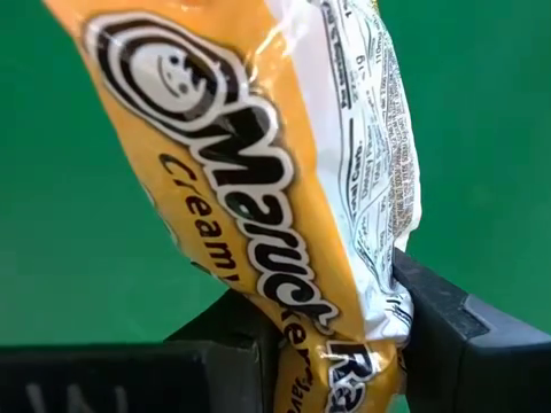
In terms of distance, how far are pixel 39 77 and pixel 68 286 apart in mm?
120

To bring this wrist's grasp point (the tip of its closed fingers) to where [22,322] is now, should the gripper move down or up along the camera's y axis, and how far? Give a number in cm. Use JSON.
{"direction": "down", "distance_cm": 4.8}

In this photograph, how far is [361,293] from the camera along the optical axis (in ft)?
0.211

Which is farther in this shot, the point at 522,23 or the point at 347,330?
the point at 522,23

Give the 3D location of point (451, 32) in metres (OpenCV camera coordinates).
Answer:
(0.092, -0.091, 0.186)

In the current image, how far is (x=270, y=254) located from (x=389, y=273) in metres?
0.031

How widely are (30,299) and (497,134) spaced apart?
0.273m

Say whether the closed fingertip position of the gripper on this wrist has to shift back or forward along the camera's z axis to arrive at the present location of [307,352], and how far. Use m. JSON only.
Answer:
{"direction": "back", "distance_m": 0.038}

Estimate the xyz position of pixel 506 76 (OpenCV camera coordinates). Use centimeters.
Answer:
(12.0, -6.8, 18.2)

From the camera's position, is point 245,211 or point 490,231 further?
point 490,231

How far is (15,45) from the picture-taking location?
225 mm

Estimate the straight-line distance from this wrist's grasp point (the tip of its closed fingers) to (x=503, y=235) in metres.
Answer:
0.123

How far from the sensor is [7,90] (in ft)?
0.741

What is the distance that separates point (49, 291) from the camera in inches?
8.71

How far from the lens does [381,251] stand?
0.074 metres

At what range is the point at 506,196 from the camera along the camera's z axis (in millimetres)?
182

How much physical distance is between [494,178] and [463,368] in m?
0.156

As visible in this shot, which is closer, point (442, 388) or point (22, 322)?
point (442, 388)

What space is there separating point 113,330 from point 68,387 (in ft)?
0.657

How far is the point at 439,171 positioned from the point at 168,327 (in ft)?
0.554

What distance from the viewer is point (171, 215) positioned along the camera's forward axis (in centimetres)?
6.3

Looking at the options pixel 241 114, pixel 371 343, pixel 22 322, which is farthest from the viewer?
pixel 22 322

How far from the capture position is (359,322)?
66 millimetres

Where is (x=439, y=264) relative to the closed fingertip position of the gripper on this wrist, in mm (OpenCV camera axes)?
(66, 12, 80)

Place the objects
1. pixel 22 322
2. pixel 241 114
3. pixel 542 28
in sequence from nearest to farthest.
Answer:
pixel 241 114 < pixel 542 28 < pixel 22 322

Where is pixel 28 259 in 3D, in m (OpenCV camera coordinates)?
(-0.140, 0.030, 0.223)

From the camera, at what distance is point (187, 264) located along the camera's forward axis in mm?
209
